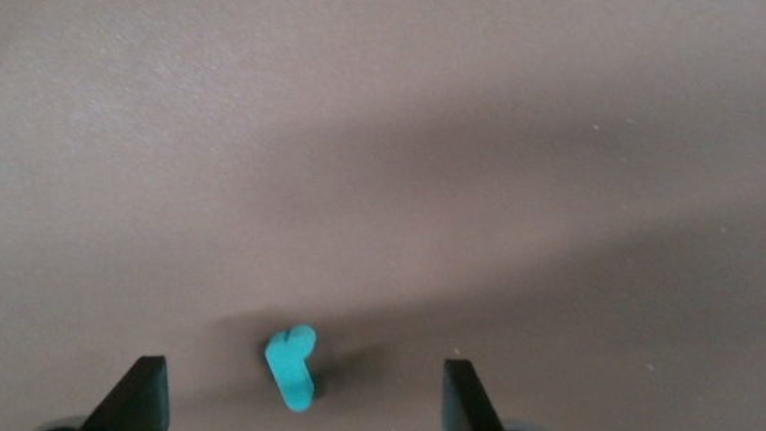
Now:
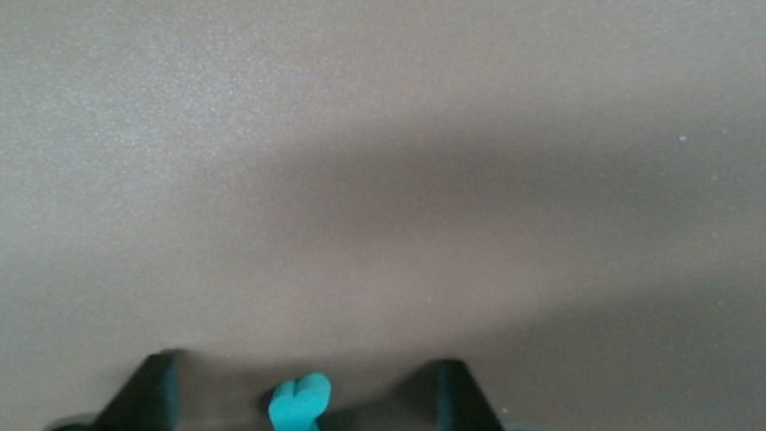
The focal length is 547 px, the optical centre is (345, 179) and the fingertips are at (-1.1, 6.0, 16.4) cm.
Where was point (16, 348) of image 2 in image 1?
[62, 311]
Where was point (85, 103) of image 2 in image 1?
[110, 111]
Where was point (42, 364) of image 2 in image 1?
[84, 323]
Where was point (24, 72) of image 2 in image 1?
[59, 88]
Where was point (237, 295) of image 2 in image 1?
[238, 263]
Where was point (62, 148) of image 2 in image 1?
[92, 148]
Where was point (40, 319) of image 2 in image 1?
[80, 287]
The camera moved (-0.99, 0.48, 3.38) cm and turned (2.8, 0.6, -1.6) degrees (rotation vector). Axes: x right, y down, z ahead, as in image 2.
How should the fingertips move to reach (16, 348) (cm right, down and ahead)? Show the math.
Match in image 1: (62, 311)
Lens distortion: small
Without the rotation = (62, 311) rotated by (-2.8, -0.6, 1.6) degrees = (47, 332)
Shift in x = 47 - 16 = 31 px
Pixels from centre = 47 - 345 = -298 px
Depth = (focal length × move right - pixels from centre × move ahead) / shift = (547 × (-0.99) - (-298) × 3.38) / 31 = (-541.53 - (-1007.24)) / 31 = 465.71 / 31 = 15.0 cm
Right of the camera = (x - centre x) × depth / focal length = (16 - 345) × 15.0 / 547 = -9.0 cm
Down from the camera = (y - centre y) × depth / focal length = (348 - 179) × 15.0 / 547 = 4.6 cm
Offset = (right, down, depth) - fingertips = (-9.0, 4.6, 15.0) - (-1.1, 6.0, 16.4) = (-7.9, -1.4, -1.4) cm
Between the fingers? no
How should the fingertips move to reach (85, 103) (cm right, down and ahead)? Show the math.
Match in image 1: (110, 111)
Lens distortion: small
Without the rotation = (110, 111) rotated by (-2.8, -0.6, 1.6) degrees = (106, 131)
Shift in y = 131 - 103 = 28 px
Pixels from centre = 131 - 179 = -48 px
Depth = (focal length × move down - pixels from centre × move ahead) / shift = (547 × 0.48 - (-48) × 3.38) / 28 = (262.56 - (-162.24)) / 28 = 424.8 / 28 = 15.2 cm
Right of the camera = (x - centre x) × depth / focal length = (85 - 345) × 15.2 / 547 = -7.2 cm
Down from the camera = (y - centre y) × depth / focal length = (103 - 179) × 15.2 / 547 = -2.1 cm
Offset = (right, down, depth) - fingertips = (-7.2, -2.1, 15.2) - (-1.1, 6.0, 16.4) = (-6.1, -8.1, -1.2) cm
Between the fingers? no
